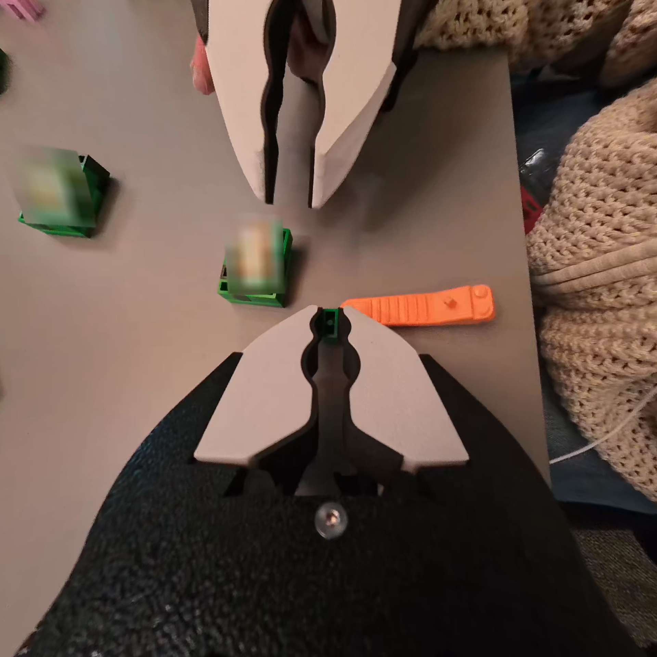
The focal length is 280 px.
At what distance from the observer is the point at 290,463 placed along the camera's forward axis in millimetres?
71

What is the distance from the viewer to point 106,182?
0.185m

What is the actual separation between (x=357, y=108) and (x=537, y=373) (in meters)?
0.142

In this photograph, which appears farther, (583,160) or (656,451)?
(656,451)

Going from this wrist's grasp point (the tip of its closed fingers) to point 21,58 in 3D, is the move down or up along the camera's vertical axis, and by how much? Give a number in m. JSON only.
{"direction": "up", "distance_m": 0.213}

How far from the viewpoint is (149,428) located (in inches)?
5.72

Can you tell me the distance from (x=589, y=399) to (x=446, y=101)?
0.216 m

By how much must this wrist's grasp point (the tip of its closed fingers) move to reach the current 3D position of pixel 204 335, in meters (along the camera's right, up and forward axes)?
(-0.070, -0.013, 0.012)

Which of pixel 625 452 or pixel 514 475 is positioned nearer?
pixel 514 475

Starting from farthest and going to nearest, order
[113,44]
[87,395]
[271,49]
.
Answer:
[113,44]
[87,395]
[271,49]

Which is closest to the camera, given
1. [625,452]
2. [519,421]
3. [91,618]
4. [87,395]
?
[91,618]

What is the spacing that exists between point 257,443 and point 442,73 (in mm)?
250

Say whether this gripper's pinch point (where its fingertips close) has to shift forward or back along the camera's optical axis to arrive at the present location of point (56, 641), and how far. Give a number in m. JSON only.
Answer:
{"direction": "back", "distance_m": 0.104}

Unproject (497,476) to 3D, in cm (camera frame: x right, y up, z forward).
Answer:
(3.7, -3.2, 6.0)

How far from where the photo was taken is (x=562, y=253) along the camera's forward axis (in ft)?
0.566

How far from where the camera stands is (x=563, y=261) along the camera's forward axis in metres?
0.174

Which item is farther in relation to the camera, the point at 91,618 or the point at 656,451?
the point at 656,451

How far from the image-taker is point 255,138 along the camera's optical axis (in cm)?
10.8

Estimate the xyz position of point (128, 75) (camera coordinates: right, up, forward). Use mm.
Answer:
(-153, 194, 211)

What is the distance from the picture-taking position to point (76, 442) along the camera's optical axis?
0.147 meters

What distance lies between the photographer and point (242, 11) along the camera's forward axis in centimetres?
9.7

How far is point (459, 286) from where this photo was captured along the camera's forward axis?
0.490ft

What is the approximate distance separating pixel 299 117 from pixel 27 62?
0.240 m

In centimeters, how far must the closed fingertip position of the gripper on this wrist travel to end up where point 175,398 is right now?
9.5

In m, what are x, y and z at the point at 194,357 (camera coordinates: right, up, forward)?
(-0.075, -0.016, 0.153)

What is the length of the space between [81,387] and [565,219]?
12.21 inches

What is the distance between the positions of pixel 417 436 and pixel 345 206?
14.2 cm
